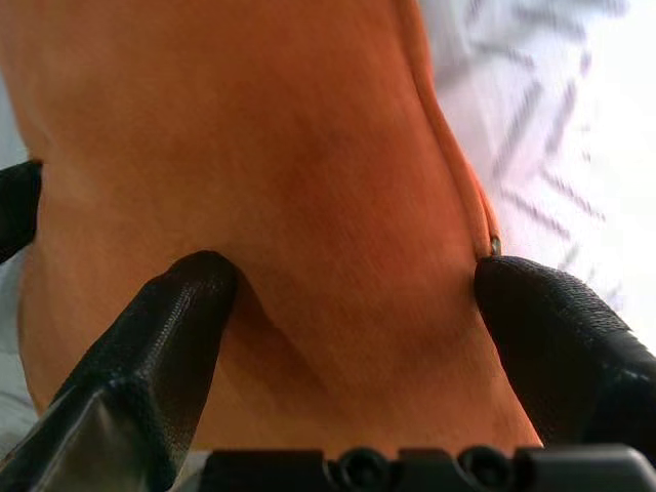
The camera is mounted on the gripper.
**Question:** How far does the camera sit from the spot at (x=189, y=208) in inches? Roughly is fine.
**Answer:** 4

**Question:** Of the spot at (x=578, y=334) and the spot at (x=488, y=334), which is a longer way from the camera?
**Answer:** spot at (x=488, y=334)

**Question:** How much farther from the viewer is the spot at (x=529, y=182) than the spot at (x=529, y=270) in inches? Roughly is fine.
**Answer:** 3

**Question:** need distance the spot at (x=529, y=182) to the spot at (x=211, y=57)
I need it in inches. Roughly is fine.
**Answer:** 5

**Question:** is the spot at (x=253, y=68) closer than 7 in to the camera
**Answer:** yes

